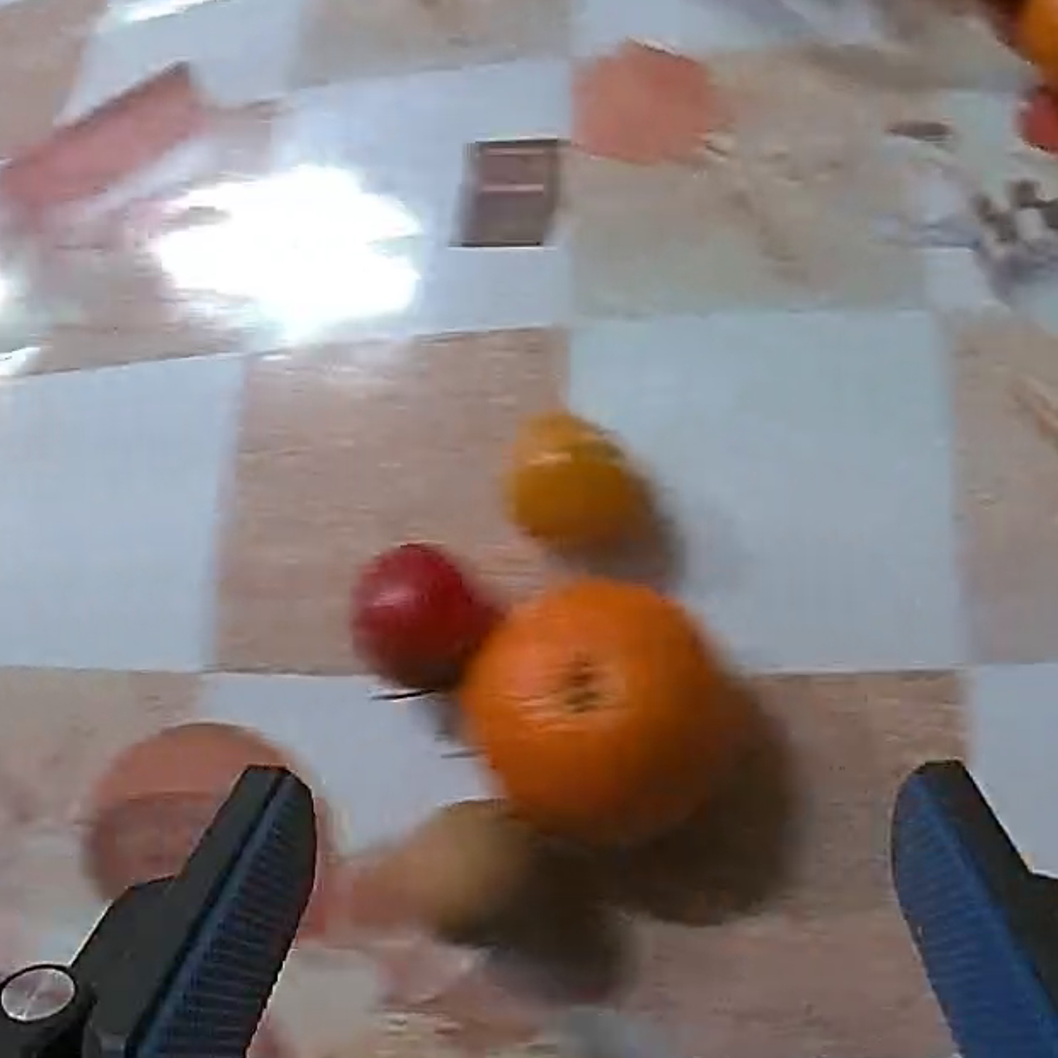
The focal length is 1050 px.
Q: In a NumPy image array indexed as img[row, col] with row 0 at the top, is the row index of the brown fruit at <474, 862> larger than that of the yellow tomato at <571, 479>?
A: Yes
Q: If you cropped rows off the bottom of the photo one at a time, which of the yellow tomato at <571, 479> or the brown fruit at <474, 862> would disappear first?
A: The brown fruit
